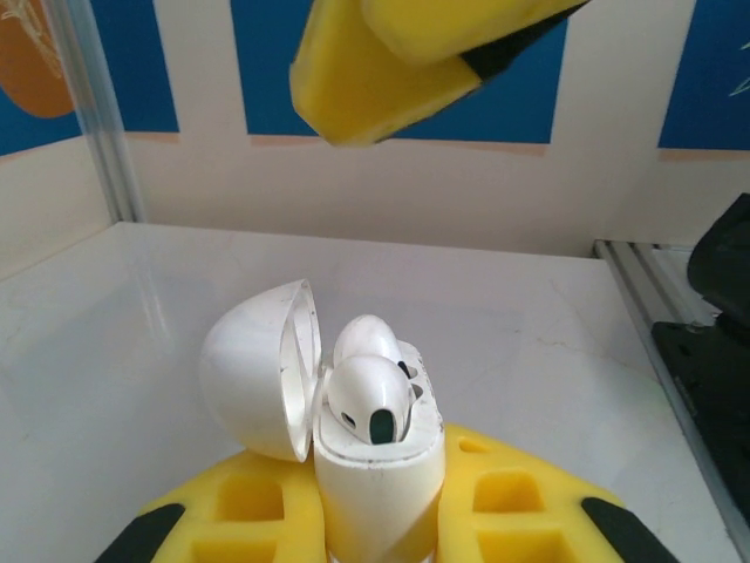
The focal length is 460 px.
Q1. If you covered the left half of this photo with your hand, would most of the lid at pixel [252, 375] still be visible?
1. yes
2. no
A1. 2

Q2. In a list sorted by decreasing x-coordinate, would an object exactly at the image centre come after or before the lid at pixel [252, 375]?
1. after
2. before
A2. 2

